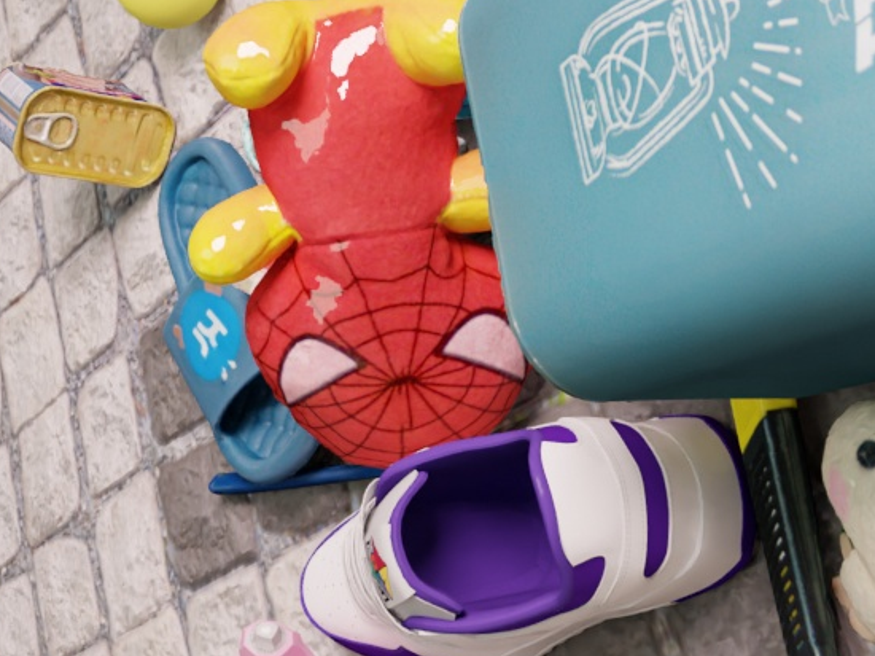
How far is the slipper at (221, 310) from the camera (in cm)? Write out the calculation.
Opposite edges: (186, 143), (265, 485)
True size across the line of sight ≈ 18.7 cm
Apparent size = √((265 - 186)² + (485 - 143)²) = 351 px
Focal length ≈ 1460 px
Distance from the camera = focal length × true size / apparent size = 1460 × 18.7 / 351 = 77.8 cm
